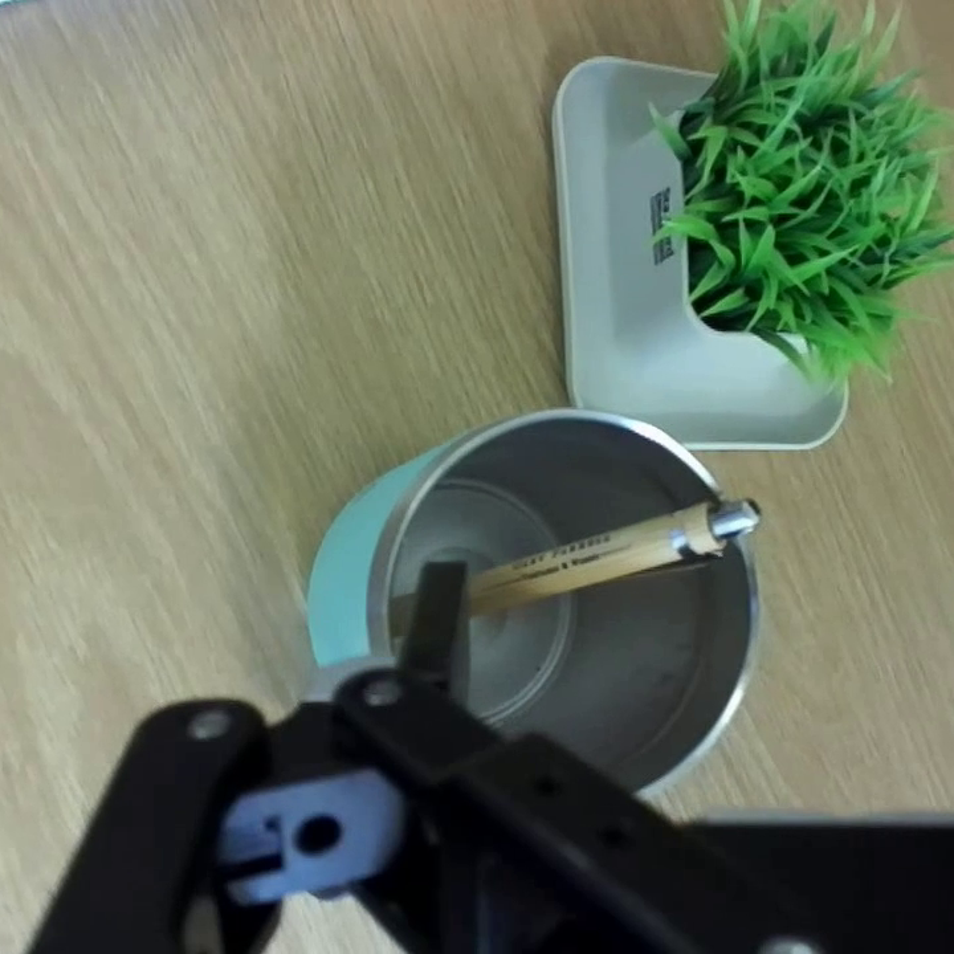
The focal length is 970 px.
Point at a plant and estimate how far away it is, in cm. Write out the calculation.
Pixel: (812, 227)
Edges: (686, 195), (939, 189)
Span in the image = √((939 − 686)² + (195 − 189)²) = 253 px
Actual span ≈ 7.3 cm
Depth = focal length × actual span ÷ span in the image = 970 × 7.3 ÷ 253 = 28.0 cm
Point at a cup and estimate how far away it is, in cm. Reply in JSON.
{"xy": [612, 664], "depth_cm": 26.9}
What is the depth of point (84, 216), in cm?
27.7
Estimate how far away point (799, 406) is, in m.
0.359
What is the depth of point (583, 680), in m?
0.276
